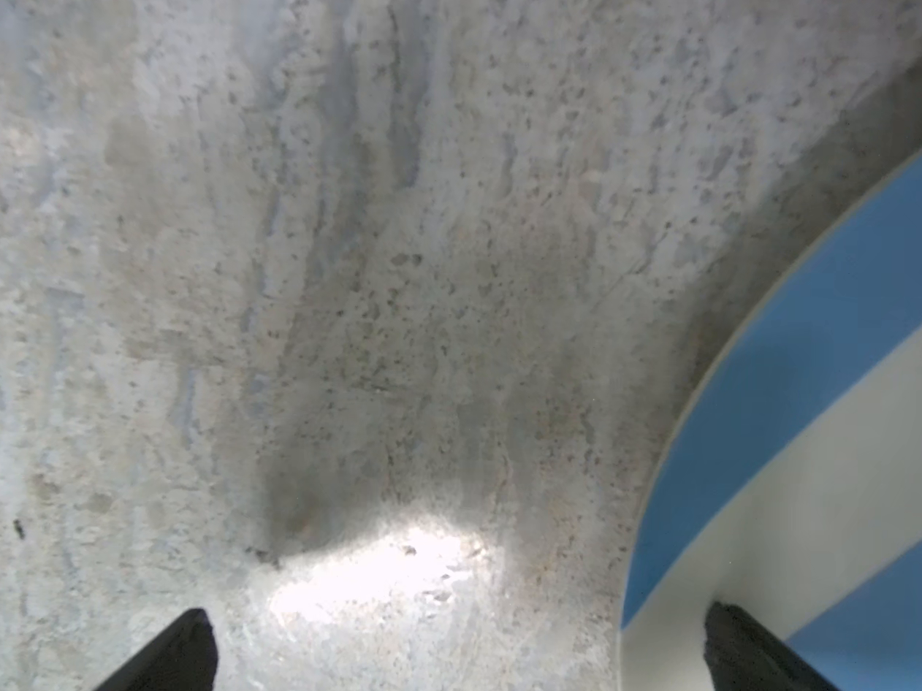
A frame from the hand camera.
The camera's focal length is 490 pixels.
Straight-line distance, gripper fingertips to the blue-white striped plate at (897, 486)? 8.3 centimeters.
